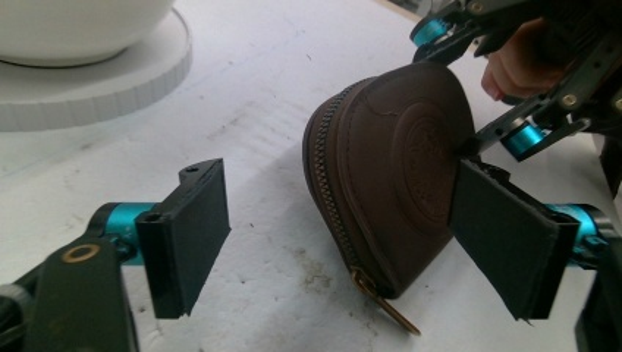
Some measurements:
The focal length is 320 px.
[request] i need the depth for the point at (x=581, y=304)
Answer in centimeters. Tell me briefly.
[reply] 17.2 cm.
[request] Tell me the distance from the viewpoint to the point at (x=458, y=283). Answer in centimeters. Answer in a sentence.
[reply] I'd estimate 15.7 cm.
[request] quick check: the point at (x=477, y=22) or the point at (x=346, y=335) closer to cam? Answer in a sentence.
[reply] The point at (x=346, y=335) is nearer the lens.
